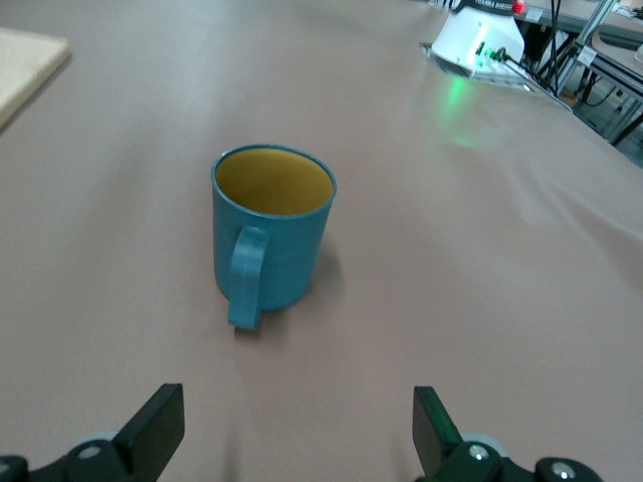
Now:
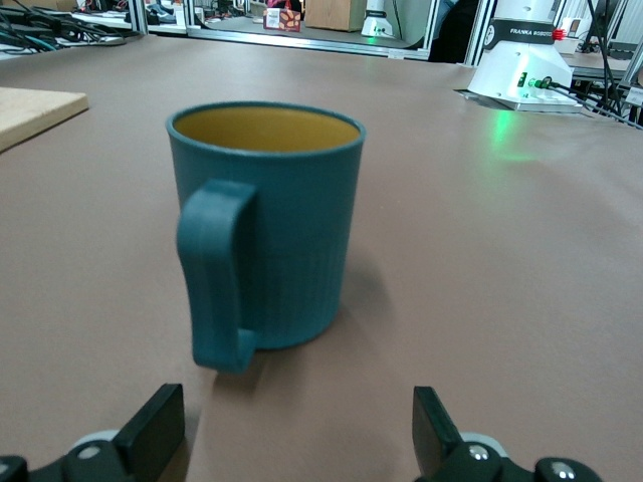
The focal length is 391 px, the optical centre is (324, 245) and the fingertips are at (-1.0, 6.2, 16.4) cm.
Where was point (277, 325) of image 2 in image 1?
[272, 299]
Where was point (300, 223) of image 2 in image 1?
[294, 247]
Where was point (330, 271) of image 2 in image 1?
[307, 267]
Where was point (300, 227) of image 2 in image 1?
[294, 249]
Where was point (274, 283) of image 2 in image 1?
[275, 278]
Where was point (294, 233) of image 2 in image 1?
[290, 253]
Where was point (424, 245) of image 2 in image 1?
[372, 230]
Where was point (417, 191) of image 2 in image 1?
[371, 175]
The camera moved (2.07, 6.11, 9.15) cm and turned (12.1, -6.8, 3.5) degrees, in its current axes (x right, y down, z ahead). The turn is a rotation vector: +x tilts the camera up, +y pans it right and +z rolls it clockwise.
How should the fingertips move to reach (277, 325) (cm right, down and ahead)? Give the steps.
In image 1: (272, 299)
Lens distortion: small
Corrected for the turn = (272, 299) rotated by (-12.1, 6.8, -3.5) degrees = (323, 388)
Disparity in y = 388 - 325 = 63 px
Pixels from centre = 388 - 245 = 143 px
Depth = (focal length × move down - pixels from centre × move ahead) / disparity = (391 × 6.11 - 143 × 9.15) / 63 = (2389.01 - 1308.45) / 63 = 1080.56 / 63 = 17.2 cm
Right of the camera = (x - centre x) × depth / focal length = (277 - 324) × 17.2 / 391 = -2.1 cm
Down from the camera = (y - centre y) × depth / focal length = (325 - 245) × 17.2 / 391 = 3.5 cm
From the fingertips = (right, down, depth) - fingertips = (-2.1, 3.5, 17.2) - (-1.0, 6.2, 16.4) = (-1.1, -2.7, 0.8) cm
Is that point where the fingertips would close? no
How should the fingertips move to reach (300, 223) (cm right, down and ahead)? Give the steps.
In image 1: (294, 247)
Lens distortion: small
Corrected for the turn = (294, 247) rotated by (-12.1, 6.8, -3.5) degrees = (343, 331)
Disparity in y = 331 - 223 = 108 px
Pixels from centre = 331 - 245 = 86 px
Depth = (focal length × move down - pixels from centre × move ahead) / disparity = (391 × 6.11 - 86 × 9.15) / 108 = (2389.01 - 786.9) / 108 = 1602.11 / 108 = 14.8 cm
Right of the camera = (x - centre x) × depth / focal length = (300 - 324) × 14.8 / 391 = -0.9 cm
Down from the camera = (y - centre y) × depth / focal length = (223 - 245) × 14.8 / 391 = -0.8 cm
From the fingertips = (right, down, depth) - fingertips = (-0.9, -0.8, 14.8) - (-1.0, 6.2, 16.4) = (0.1, -7.0, -1.6) cm
Is that point where the fingertips would close? no
